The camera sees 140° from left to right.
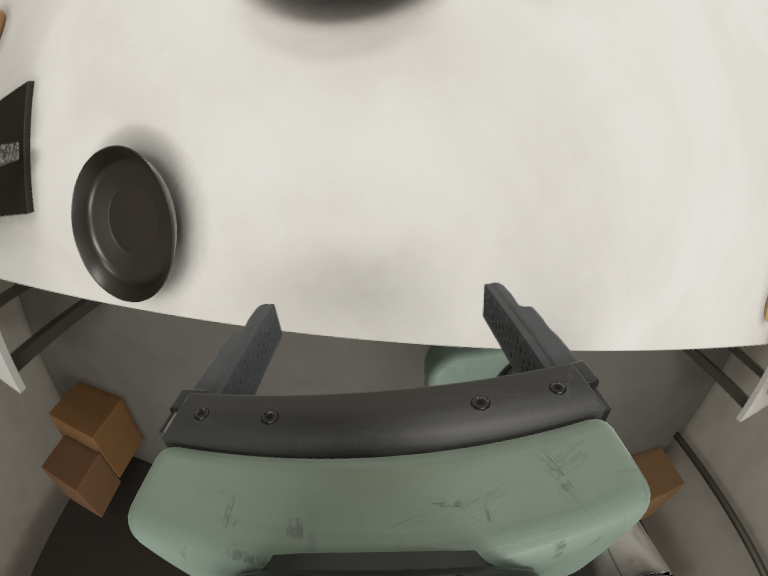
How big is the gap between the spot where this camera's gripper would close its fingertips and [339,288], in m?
0.238

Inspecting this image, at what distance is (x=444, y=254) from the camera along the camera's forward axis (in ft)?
1.245

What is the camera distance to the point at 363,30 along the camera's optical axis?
267mm

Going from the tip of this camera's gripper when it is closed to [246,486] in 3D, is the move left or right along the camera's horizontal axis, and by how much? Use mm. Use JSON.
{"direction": "left", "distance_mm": 25}

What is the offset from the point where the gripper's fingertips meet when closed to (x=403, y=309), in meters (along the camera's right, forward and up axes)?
(0.028, 0.246, -0.016)

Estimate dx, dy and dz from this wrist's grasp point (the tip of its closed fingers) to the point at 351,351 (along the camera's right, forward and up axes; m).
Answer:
(-0.143, 1.209, -0.271)

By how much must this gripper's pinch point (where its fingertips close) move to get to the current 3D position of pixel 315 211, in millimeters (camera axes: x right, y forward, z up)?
(-78, 191, 102)

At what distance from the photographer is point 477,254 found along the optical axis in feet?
1.246

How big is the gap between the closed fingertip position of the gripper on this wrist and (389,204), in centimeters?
21.9

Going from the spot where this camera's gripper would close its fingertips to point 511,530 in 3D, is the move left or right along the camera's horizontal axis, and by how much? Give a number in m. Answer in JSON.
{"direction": "right", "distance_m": 0.023}

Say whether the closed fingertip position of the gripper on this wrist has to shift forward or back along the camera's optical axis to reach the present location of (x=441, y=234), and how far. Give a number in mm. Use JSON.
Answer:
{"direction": "forward", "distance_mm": 206}

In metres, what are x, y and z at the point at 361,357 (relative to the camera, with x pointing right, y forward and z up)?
(-0.101, 1.387, -0.313)

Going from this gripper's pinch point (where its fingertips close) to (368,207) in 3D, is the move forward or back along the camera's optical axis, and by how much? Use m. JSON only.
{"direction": "forward", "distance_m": 0.191}

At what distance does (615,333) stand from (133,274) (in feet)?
2.588

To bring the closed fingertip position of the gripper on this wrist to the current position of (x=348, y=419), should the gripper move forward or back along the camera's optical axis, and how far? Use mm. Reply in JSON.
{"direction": "back", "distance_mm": 96}

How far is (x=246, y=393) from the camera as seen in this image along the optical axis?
115mm

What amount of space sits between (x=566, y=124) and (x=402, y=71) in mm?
213

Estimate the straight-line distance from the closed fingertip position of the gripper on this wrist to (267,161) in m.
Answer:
0.265

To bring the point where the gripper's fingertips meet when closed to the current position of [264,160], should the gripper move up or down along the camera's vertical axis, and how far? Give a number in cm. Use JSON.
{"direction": "up", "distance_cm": 16.1}

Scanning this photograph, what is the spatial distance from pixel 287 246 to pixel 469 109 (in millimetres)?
272
